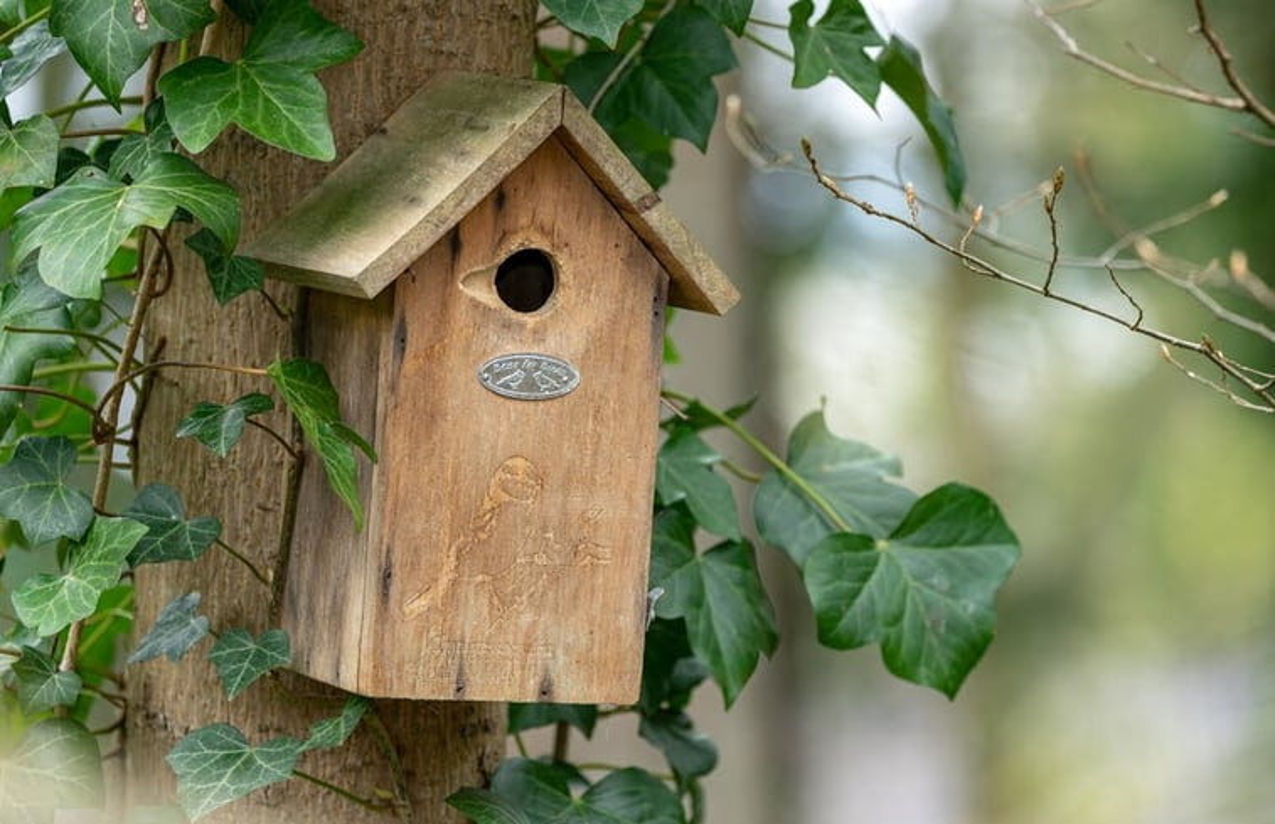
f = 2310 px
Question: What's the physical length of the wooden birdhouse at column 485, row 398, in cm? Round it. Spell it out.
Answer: twenty-four centimetres

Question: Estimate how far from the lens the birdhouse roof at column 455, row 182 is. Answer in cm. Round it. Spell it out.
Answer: eighty-eight centimetres

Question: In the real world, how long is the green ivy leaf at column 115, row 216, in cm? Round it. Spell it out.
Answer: eight centimetres

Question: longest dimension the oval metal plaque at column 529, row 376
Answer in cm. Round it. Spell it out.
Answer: four centimetres

